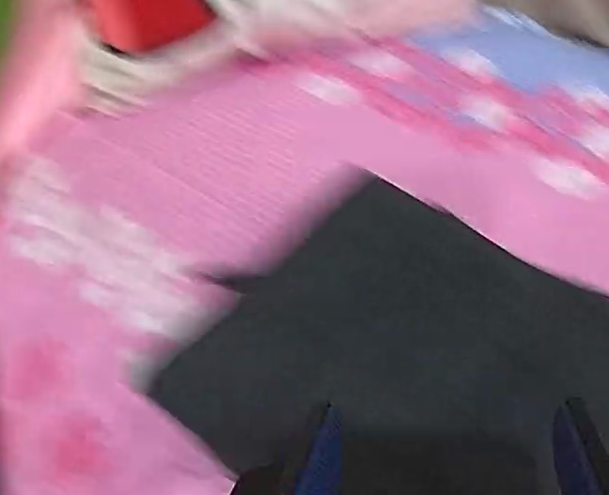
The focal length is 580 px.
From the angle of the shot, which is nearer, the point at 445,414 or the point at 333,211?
the point at 445,414

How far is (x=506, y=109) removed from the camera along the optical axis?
0.401 meters

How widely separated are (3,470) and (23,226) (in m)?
0.180

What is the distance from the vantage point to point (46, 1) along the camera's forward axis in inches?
16.55

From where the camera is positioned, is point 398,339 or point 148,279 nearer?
point 398,339

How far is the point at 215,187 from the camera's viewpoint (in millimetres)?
369

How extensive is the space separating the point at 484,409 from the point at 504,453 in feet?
0.067

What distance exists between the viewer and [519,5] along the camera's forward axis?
19.41 inches

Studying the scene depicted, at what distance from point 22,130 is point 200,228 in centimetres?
20.8

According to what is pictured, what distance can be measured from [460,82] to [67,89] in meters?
0.324

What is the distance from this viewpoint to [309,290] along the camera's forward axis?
249 mm

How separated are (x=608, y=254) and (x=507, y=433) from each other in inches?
5.34

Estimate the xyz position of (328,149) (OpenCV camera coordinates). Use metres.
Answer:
(0.015, -0.064, 0.383)

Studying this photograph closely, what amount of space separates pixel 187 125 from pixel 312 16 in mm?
131

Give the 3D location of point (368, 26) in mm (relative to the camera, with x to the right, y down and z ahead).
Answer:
(48, -190, 476)

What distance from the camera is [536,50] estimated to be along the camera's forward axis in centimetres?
46.6

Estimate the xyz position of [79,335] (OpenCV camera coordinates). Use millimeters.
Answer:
(-123, 45, 294)

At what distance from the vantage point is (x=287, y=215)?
342mm

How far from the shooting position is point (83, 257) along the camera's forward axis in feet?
1.109

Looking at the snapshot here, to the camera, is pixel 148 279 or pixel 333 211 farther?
pixel 148 279

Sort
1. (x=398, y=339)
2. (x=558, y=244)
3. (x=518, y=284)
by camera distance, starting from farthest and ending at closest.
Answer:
1. (x=558, y=244)
2. (x=518, y=284)
3. (x=398, y=339)

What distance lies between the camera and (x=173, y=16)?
0.415 metres

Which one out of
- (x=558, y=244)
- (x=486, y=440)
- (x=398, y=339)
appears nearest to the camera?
(x=486, y=440)
